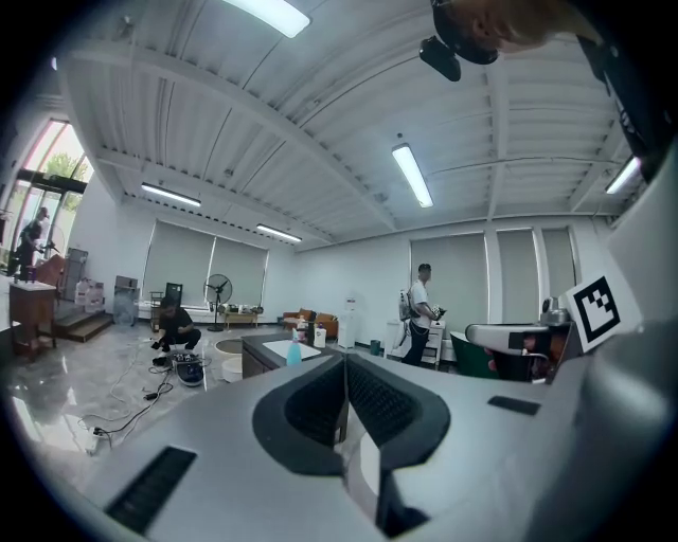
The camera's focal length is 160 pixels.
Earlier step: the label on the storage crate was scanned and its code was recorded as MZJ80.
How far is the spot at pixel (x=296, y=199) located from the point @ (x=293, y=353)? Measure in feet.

9.0

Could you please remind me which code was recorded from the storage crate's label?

The recorded code was MZJ80.

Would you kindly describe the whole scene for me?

A wide, fisheye view shows a bright room with a white ribbed ceiling, long ceiling lights and a shiny grey floor. Several people are around the room, including one crouching near some cables and one standing with a backpack. A grey gripper with dark textured pads fills the foreground, near a table holding a blue bottle.

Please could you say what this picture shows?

It shows a gripper's-eye view of a large white room where several people are standing or crouching among furniture and equipment.

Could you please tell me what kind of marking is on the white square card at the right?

A black-and-white blocky code marker

